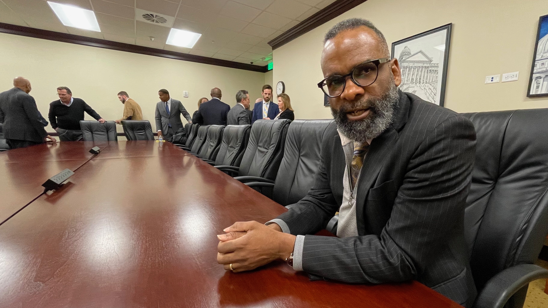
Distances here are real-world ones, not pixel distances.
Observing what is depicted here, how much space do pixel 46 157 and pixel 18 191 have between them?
1384mm

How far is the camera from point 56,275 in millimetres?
501

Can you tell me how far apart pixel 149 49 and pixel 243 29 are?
284 centimetres

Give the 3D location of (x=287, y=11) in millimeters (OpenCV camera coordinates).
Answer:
(225, -2414, 3811)

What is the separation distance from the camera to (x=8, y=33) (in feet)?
14.9

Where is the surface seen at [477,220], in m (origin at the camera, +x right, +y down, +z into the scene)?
(0.70, 0.23, 0.78)

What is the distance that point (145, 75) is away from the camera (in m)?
5.88

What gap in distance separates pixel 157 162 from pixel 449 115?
79.8 inches

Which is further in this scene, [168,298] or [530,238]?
[530,238]

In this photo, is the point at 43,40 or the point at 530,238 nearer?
the point at 530,238

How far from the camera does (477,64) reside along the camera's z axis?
2188mm

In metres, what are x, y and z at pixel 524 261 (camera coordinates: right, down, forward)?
(0.74, 0.32, 0.66)

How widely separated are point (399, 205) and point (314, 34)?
4.25 meters

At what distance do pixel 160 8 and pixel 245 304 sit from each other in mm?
4684

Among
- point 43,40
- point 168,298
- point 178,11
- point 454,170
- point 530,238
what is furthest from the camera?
point 43,40

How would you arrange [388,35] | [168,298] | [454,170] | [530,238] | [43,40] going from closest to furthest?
[168,298] → [454,170] → [530,238] → [388,35] → [43,40]

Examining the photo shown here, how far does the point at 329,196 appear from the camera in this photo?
92cm

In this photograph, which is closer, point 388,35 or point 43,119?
point 388,35

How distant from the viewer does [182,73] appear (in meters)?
6.30

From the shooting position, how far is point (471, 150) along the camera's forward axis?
576mm

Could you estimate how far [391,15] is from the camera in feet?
9.65

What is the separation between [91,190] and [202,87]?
5.99 meters

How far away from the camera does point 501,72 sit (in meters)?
2.02
